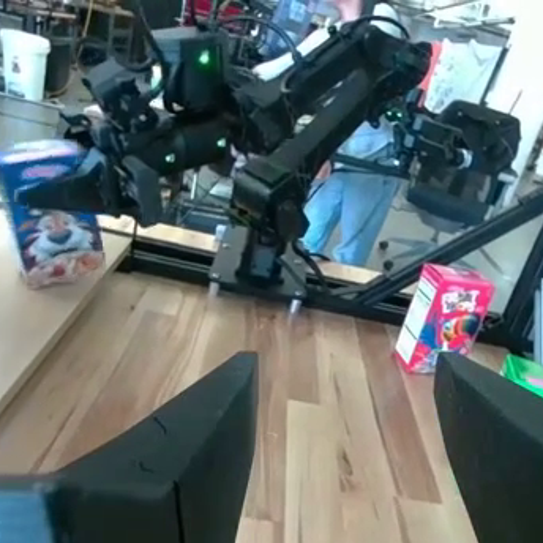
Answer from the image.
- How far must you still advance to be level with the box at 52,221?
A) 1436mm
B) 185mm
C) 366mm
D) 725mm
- C
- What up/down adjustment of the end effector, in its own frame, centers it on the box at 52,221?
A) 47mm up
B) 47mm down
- B
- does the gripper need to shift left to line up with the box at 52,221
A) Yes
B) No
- A
